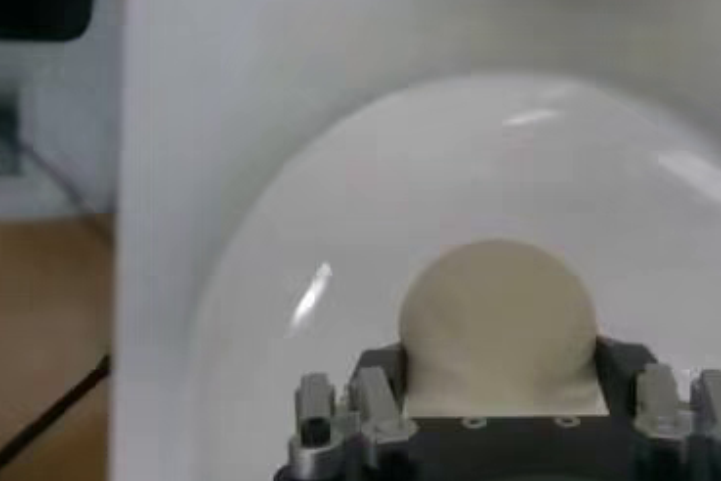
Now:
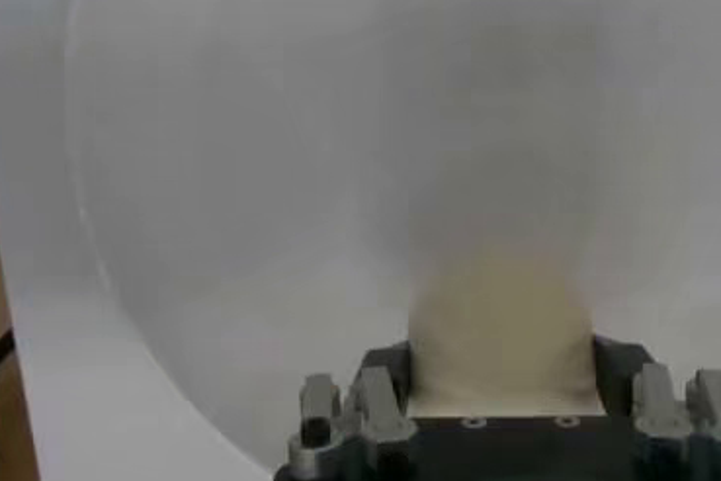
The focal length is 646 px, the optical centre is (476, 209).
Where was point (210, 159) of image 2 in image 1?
[279, 394]
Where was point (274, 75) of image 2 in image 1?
[335, 337]
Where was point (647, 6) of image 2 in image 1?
[613, 311]
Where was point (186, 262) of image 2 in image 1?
[248, 468]
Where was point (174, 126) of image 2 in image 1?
[258, 369]
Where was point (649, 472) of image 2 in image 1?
on the gripper
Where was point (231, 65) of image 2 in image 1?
[305, 329]
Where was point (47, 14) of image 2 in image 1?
[181, 274]
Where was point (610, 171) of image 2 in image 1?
hidden
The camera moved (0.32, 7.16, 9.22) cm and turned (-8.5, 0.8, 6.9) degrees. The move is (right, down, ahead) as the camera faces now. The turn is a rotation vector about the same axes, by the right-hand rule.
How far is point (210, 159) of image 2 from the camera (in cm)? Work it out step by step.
Same point in image 1: (279, 394)
Lens distortion: small
Corrected for the turn = (279, 394) rotated by (8.5, -0.8, -6.9) degrees = (293, 316)
Disparity in y = 316 - 159 = 157 px
Pixels from centre = 316 - 209 = 107 px
Depth = (focal length * move down - pixels from centre * move ahead) / disparity = (646 * 7.16 - 107 * 9.22) / 157 = (4625.36 - 986.54) / 157 = 3638.82 / 157 = 23.2 cm
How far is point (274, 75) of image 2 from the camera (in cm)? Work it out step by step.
Same point in image 1: (335, 337)
Lens distortion: small
Corrected for the turn = (335, 337) rotated by (8.5, -0.8, -6.9) degrees = (339, 256)
Disparity in y = 256 - 75 = 181 px
Pixels from centre = 256 - 209 = 47 px
Depth = (focal length * move down - pixels from centre * move ahead) / disparity = (646 * 7.16 - 47 * 9.22) / 181 = (4625.36 - 433.34) / 181 = 4192.02 / 181 = 23.2 cm
